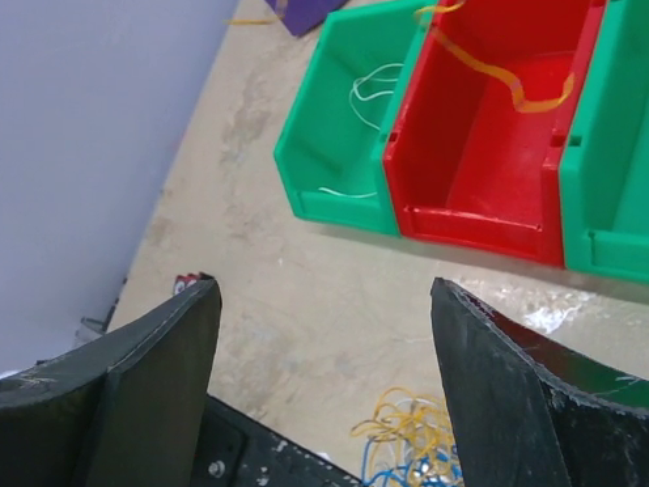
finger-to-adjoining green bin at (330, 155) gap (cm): 33.0
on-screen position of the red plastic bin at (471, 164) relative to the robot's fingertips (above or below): above
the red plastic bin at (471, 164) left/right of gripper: right
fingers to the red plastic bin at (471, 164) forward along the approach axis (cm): 21.0
